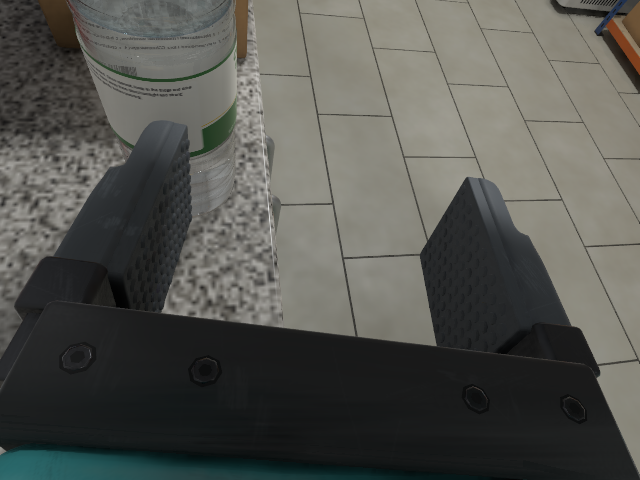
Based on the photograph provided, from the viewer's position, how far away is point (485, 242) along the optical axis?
0.350 feet

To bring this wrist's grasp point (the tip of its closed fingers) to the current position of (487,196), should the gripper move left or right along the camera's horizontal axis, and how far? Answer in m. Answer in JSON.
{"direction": "right", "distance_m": 0.047}

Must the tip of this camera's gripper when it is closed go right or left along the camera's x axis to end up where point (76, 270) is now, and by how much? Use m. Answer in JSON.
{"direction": "left", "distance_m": 0.044}

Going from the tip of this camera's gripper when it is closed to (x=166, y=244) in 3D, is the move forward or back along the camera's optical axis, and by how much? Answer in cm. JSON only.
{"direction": "back", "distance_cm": 2.6}

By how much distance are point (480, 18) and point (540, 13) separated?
401mm

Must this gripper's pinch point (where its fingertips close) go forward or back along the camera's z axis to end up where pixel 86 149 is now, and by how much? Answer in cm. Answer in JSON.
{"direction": "forward", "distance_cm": 13.9}

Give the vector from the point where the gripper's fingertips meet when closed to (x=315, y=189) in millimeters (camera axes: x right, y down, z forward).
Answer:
(-15, -156, 1243)

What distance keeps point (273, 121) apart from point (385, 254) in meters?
0.632

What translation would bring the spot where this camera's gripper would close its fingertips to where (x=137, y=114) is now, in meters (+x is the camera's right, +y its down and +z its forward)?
(-0.079, -0.041, 0.047)

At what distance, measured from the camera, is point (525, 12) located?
7.061 feet

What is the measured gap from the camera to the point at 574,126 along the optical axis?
5.833ft

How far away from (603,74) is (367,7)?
47.40 inches

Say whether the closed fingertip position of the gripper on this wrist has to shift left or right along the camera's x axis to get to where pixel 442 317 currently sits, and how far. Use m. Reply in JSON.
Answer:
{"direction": "right", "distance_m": 0.037}

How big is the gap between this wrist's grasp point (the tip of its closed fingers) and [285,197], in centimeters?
121.8

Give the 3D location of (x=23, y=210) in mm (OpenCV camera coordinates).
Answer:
(-176, -18, 243)

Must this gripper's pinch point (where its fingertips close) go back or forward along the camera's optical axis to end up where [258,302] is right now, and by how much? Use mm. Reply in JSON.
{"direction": "forward", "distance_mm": 111}

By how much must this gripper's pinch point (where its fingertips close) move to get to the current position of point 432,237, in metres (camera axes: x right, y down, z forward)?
(0.038, 0.012, 0.008)

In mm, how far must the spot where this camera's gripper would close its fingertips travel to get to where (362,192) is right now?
1290

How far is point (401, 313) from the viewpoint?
3.994 ft

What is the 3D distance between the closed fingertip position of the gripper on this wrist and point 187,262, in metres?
0.143
